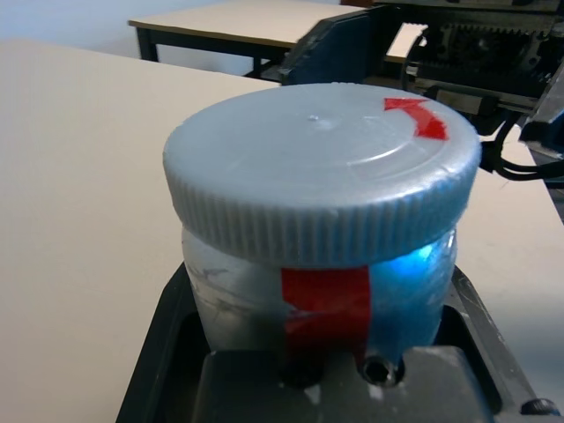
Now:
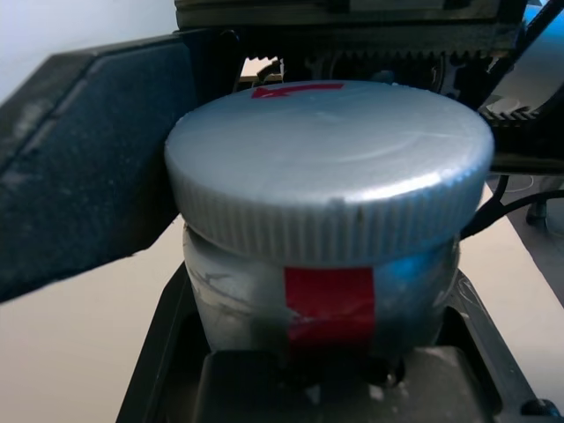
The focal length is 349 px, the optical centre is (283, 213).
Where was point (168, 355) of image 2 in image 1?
on the gripper
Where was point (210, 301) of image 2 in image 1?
on the gripper
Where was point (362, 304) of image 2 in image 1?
on the gripper
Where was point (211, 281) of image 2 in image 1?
on the gripper
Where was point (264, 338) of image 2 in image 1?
on the gripper
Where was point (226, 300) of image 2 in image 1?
on the gripper
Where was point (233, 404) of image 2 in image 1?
on the gripper
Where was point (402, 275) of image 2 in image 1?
on the gripper
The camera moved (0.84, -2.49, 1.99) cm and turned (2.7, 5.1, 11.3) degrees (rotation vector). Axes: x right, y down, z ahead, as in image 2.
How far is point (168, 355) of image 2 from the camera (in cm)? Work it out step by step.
Same point in image 1: it moves with the camera, so can't triangulate
Depth ≈ 7.6 cm
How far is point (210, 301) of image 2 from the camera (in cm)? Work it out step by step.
Same point in image 1: it moves with the camera, so can't triangulate
Depth ≈ 7.1 cm
